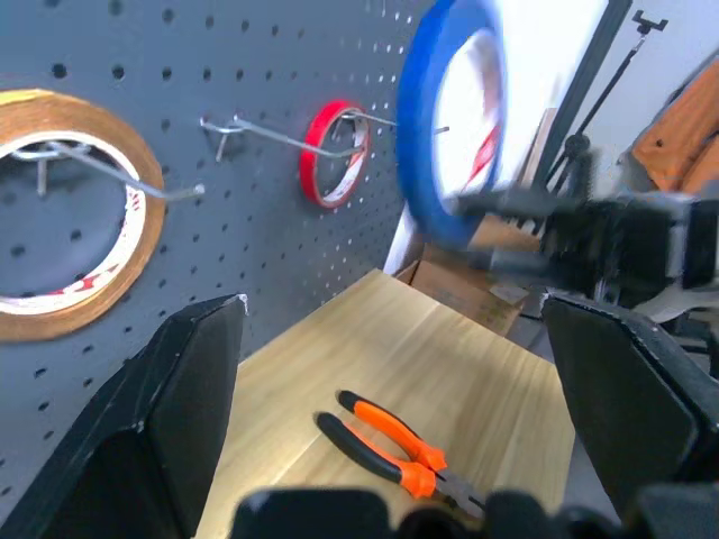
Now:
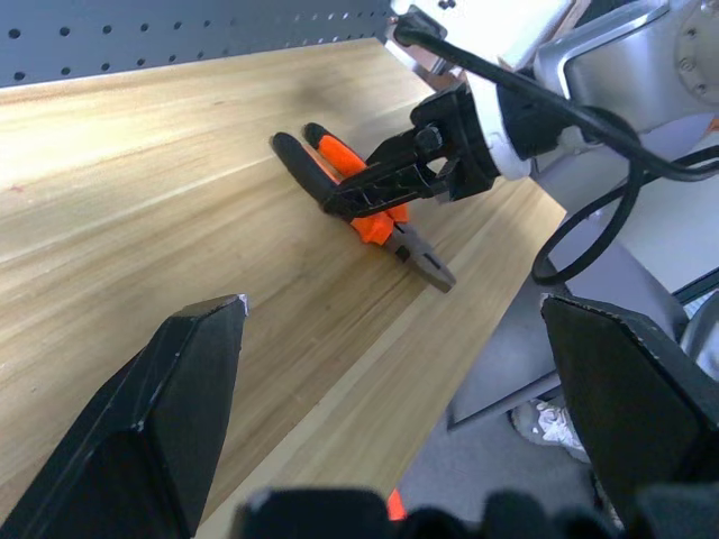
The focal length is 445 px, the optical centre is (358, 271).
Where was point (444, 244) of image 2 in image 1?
[481, 472]
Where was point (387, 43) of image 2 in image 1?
[386, 269]
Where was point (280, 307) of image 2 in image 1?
out of view
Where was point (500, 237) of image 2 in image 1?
[531, 438]
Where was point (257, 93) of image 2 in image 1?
[297, 371]
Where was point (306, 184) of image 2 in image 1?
[354, 453]
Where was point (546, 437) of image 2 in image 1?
out of view
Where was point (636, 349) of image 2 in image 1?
on the gripper
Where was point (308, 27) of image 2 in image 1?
[323, 291]
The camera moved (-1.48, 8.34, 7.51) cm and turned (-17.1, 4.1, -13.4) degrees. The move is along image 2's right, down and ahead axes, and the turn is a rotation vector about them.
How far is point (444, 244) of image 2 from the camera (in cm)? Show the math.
Match in image 1: (481, 472)
Lens distortion: small
Without the rotation = (481, 472) rotated by (17.1, -4.1, 13.4) degrees = (408, 343)
Shift in y = 343 - 244 = 99 px
Pixels from centre = 343 - 271 = 72 px
Depth = (focal length * move down - pixels from centre * move ahead) / shift = (445 * 8.34 - 72 * 7.51) / 99 = (3711.3 - 540.72) / 99 = 3170.58 / 99 = 32.0 cm
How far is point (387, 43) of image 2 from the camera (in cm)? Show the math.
Match in image 1: (386, 269)
Lens distortion: small
Without the rotation = (386, 269) rotated by (17.1, -4.1, 13.4) degrees = (370, 136)
Shift in y = 136 - 43 = 93 px
Pixels from centre = 136 - 271 = -135 px
Depth = (focal length * move down - pixels from centre * move ahead) / shift = (445 * 8.34 - (-135) * 7.51) / 93 = (3711.3 - (-1013.85)) / 93 = 4725.15 / 93 = 50.8 cm
